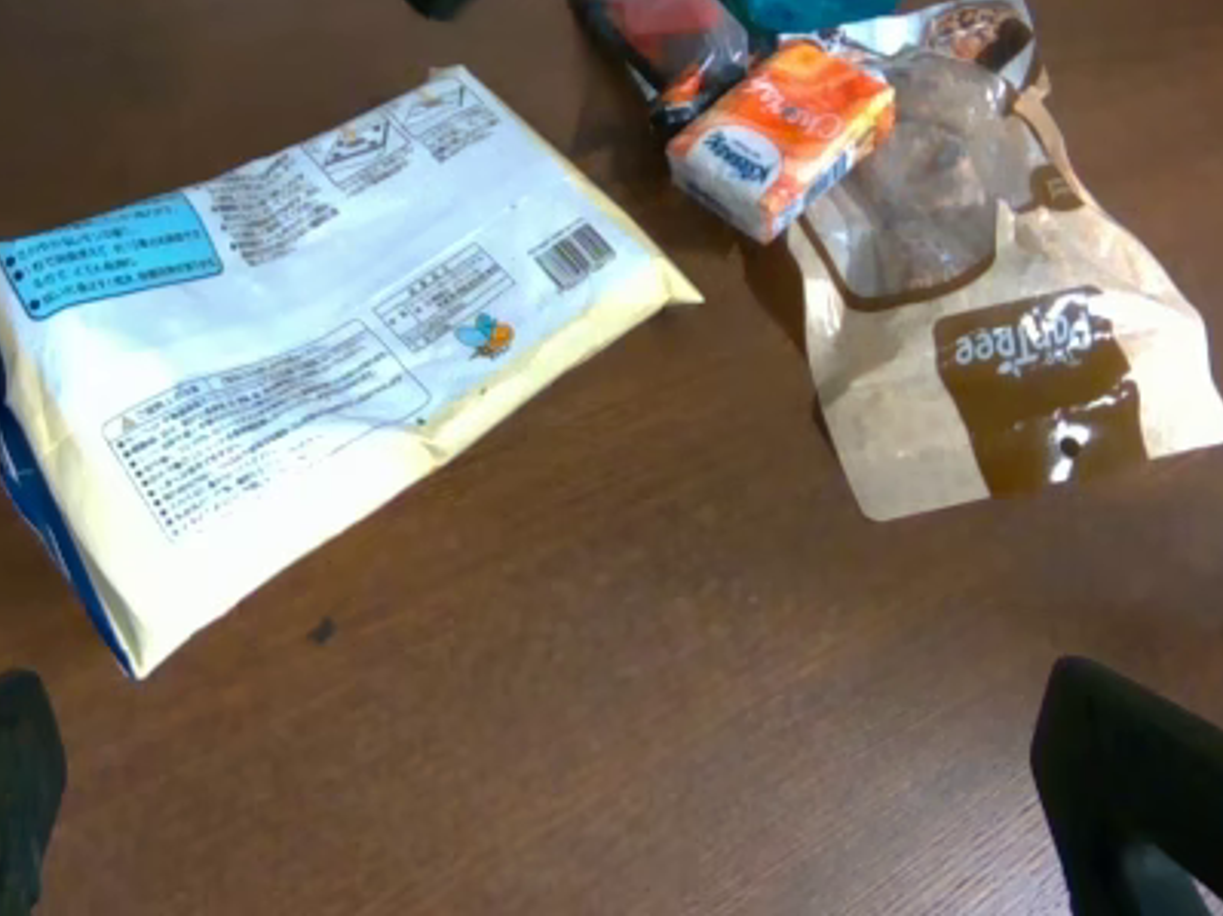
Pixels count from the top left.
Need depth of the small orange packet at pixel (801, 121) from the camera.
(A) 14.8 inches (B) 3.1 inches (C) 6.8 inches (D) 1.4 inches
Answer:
(A)
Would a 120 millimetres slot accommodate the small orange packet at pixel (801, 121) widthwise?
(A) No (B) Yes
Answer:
(B)
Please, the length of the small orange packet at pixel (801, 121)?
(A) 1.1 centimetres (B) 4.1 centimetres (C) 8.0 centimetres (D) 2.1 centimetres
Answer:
(C)
